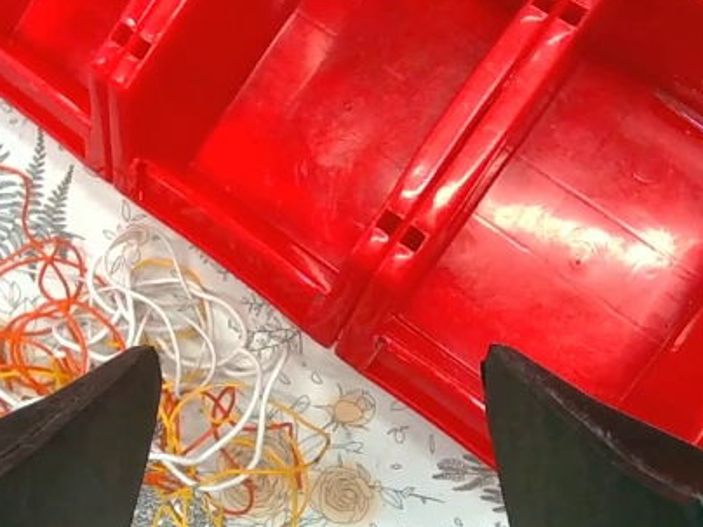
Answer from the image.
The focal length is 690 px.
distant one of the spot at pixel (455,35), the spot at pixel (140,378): The spot at pixel (455,35)
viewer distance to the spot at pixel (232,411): 0.318 m
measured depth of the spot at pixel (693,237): 0.288 m
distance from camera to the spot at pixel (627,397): 0.287 m
